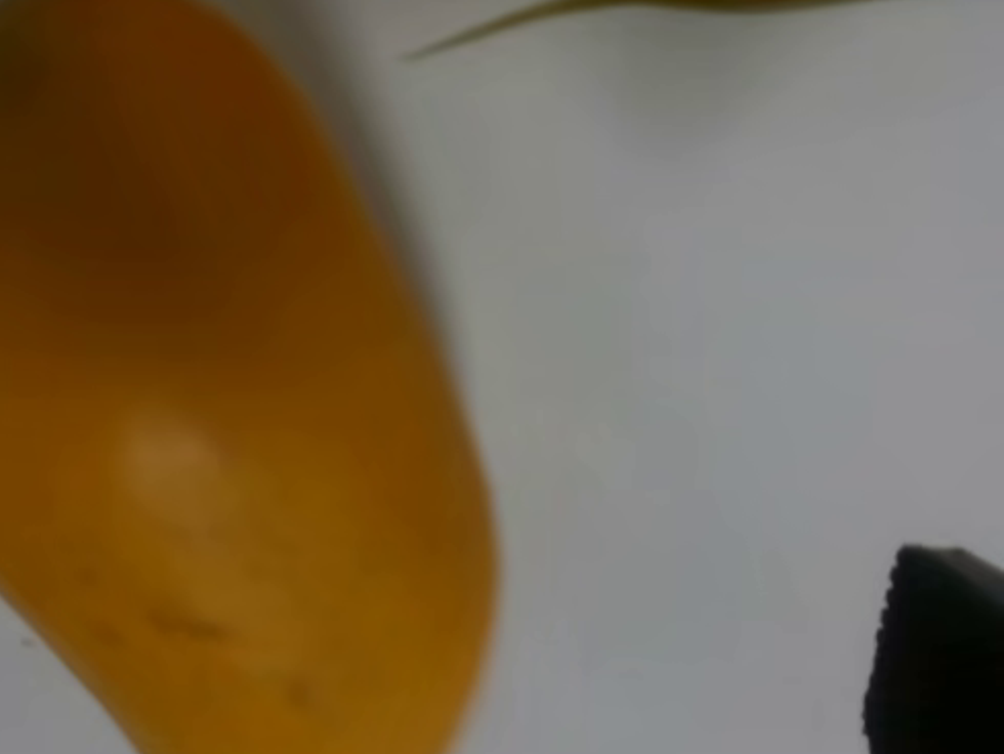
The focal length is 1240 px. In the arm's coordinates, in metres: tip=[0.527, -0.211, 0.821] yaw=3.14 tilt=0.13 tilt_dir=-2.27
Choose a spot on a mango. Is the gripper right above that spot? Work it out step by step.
Mango: pixel (164, 388)
Where the gripper would land: (355, 545)
Gap right in the image ≈ -0.020 m
Gap up in the image ≈ 0.020 m
Image right, in the arm's axes = (cos(yaw), sin(yaw)) = (cos(3.14), sin(3.14)) = (-1.000, 0.002)
Image up, in the arm's axes = (-sin(yaw), cos(yaw)) = (-0.002, -1.000)
Move = gap right × image right + gap up × image up = -0.020 × (-1.000, 0.002) + 0.020 × (-0.002, -1.000) = (0.020, -0.020) m
New position = tip + move = (0.527, -0.211) + (0.020, -0.020) = (0.547, -0.231) m
Length of the move = √(0.020² + (-0.020)²) = 0.028 m
Lined up (within 0.02 m)? 0.028 ≥ 0.02, so no
